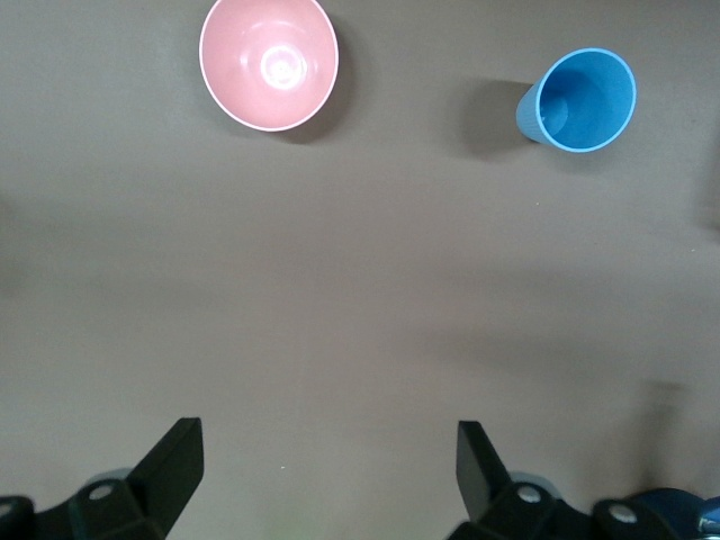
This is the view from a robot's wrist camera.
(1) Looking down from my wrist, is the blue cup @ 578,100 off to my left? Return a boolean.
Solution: false
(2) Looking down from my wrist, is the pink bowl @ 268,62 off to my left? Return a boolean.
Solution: true
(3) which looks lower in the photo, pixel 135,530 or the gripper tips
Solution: pixel 135,530
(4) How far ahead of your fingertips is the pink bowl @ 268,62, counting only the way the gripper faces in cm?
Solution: 32.5 centimetres
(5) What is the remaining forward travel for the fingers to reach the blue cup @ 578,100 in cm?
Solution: 29.3 centimetres
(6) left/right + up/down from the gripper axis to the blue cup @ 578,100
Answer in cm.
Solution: right 23.1 centimetres, then up 19.9 centimetres
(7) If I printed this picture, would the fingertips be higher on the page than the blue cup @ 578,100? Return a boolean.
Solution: false
